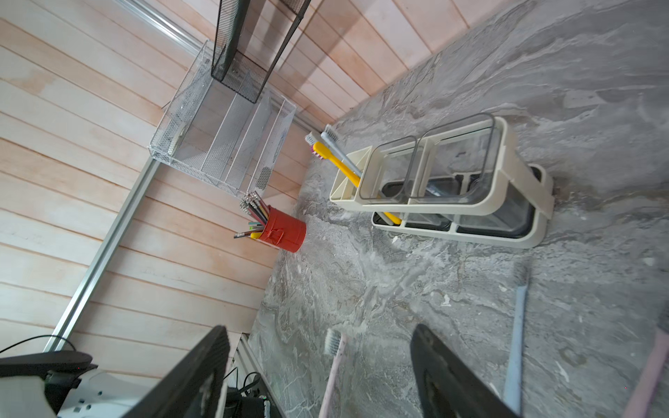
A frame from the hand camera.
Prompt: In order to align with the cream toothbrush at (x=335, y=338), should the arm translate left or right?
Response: Going by the photo, right.

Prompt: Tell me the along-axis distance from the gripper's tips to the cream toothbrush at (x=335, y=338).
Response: Roughly 208 millimeters.

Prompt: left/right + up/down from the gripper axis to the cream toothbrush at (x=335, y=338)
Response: Go 24 millimeters to the right and 290 millimeters down.

